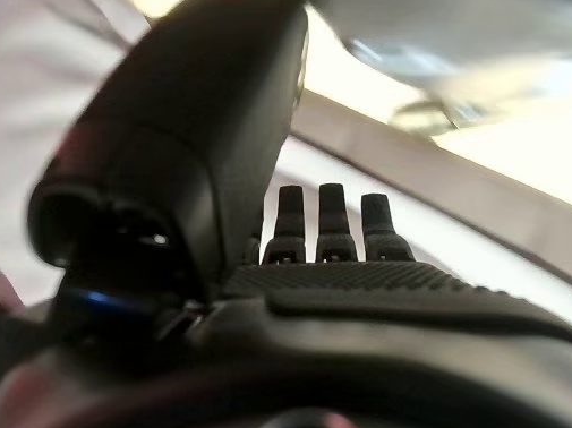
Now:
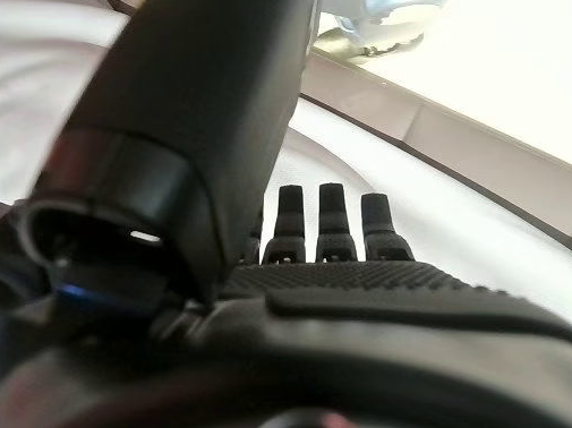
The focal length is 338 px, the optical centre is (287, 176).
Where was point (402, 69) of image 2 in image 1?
[480, 149]
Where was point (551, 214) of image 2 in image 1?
out of view
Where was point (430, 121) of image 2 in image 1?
[521, 211]
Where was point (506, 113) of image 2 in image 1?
out of view
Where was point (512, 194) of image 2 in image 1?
out of view
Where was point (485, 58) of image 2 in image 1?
out of view
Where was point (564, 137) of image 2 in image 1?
out of view
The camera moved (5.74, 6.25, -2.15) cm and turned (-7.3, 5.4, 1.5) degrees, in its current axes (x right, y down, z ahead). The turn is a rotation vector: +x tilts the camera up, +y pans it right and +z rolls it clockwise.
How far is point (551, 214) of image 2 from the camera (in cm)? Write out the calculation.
In image 1: out of view, so can't triangulate
Depth by eye ≈ 49.3 cm
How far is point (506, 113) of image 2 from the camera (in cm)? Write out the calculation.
In image 1: out of view, so can't triangulate
Depth by eye ≈ 56.4 cm
